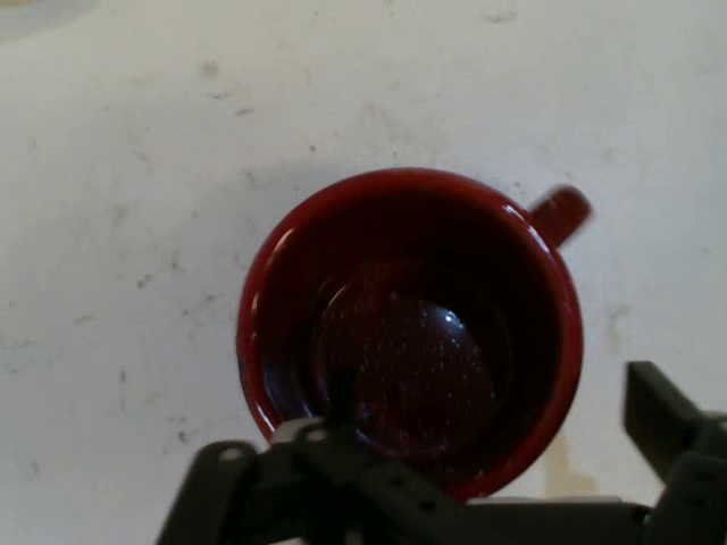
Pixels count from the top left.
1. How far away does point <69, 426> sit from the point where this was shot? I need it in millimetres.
About 287 mm
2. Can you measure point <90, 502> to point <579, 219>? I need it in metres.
About 0.228 m
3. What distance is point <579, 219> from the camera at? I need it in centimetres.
About 28.0 cm
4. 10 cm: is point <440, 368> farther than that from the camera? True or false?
True
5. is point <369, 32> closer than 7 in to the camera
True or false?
False
